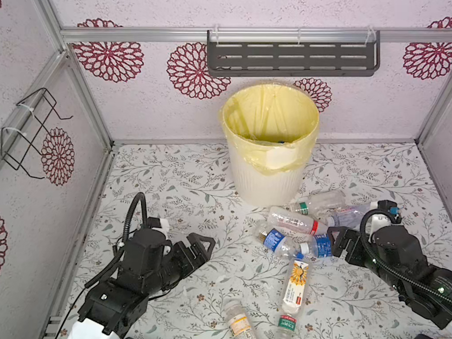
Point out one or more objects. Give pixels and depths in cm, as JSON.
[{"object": "clear green-cap bottle", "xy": [330, 199], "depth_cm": 107.5}, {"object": "white red-cap bottle", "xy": [295, 219], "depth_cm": 96.0}, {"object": "yellow plastic bin liner", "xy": [271, 127], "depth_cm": 107.9}]
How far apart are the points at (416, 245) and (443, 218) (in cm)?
58.2
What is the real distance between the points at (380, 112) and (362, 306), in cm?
67.6
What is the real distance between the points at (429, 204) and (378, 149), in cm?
26.4
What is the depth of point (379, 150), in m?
1.21
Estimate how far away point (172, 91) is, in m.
1.11
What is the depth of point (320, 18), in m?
0.93
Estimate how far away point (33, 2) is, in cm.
85.3
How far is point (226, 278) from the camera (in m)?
0.91
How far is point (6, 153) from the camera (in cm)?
71.1
